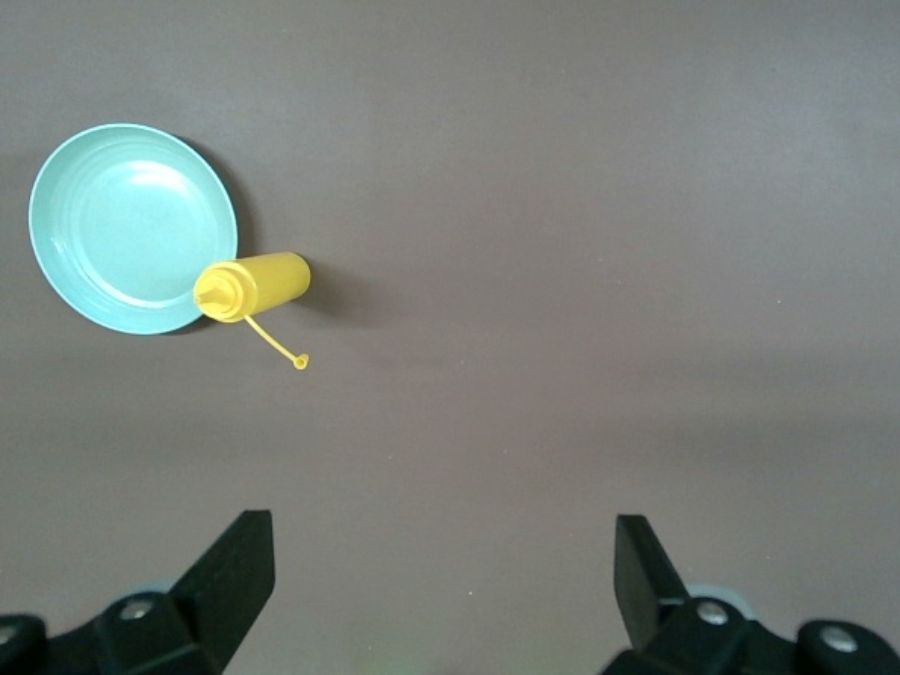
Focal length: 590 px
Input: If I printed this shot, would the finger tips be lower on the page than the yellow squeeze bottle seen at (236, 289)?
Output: yes
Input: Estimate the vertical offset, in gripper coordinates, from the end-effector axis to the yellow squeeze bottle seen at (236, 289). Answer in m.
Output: up 0.046 m
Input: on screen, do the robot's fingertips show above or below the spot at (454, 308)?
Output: below
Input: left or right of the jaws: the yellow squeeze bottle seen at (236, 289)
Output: left
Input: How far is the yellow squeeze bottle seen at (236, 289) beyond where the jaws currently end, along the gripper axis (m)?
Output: 0.281 m
